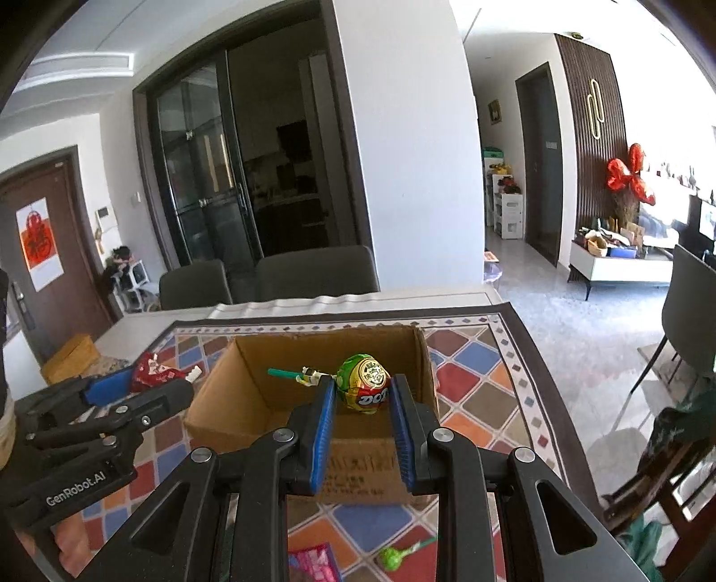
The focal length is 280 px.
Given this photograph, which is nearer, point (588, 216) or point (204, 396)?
point (204, 396)

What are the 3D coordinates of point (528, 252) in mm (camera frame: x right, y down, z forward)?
(1889, -639, 2687)

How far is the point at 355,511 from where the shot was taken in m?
0.249

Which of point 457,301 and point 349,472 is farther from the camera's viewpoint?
point 457,301

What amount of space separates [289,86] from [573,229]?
3533mm

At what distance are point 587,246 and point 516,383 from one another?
2046 mm

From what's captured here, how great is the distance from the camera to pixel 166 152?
4.400ft

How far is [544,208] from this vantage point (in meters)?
2.557

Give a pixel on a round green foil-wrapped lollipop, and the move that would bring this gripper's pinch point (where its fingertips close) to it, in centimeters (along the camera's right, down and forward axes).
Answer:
[364, 385], offset (0.0, -0.5, -1.9)

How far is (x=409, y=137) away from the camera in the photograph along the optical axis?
1110mm

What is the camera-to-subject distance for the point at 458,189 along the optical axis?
120.9cm

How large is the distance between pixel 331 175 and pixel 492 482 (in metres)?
1.621

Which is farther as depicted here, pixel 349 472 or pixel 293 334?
pixel 293 334

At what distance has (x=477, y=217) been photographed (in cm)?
126.5

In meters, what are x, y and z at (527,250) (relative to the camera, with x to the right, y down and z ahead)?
(1.917, -0.673, 2.742)

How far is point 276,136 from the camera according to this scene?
9.642 feet

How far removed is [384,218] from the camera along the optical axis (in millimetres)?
1336

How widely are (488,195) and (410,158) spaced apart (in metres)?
2.794
